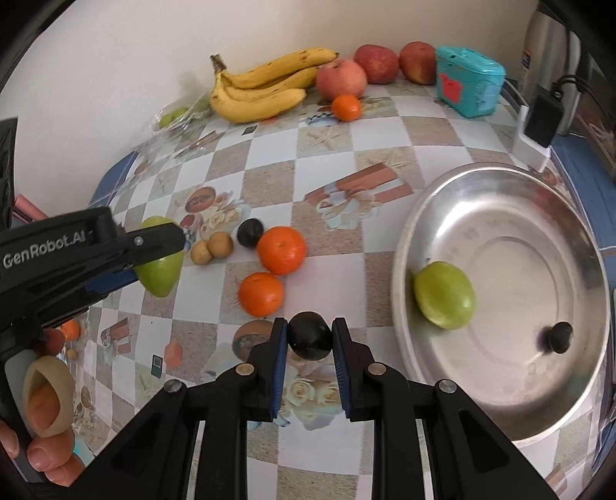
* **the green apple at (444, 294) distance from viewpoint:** 13.0 cm.
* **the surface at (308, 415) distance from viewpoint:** 15.3 cm.
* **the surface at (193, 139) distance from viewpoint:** 35.9 cm.
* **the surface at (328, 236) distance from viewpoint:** 20.5 cm.
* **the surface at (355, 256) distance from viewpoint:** 19.2 cm.
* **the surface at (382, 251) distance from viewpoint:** 18.6 cm.
